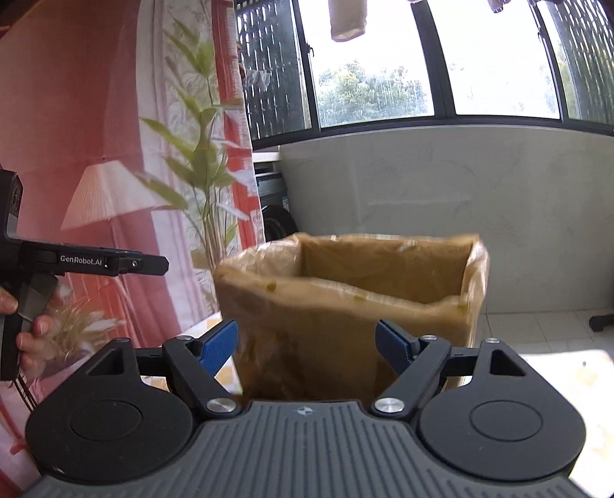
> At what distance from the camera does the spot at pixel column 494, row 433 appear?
Measured from the camera, the spot at pixel column 494, row 433 is 40 mm away.
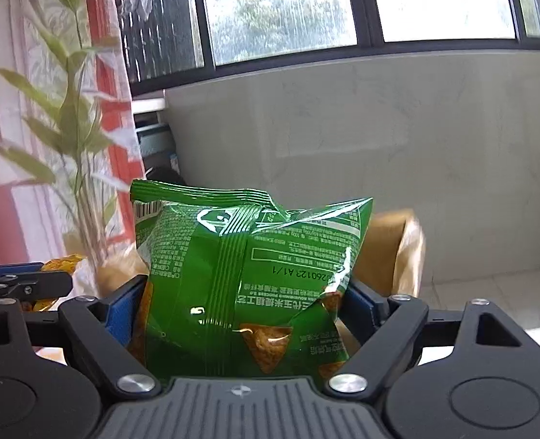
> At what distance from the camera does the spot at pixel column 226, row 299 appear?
Measured from the camera, the spot at pixel column 226, row 299 is 107 mm away.
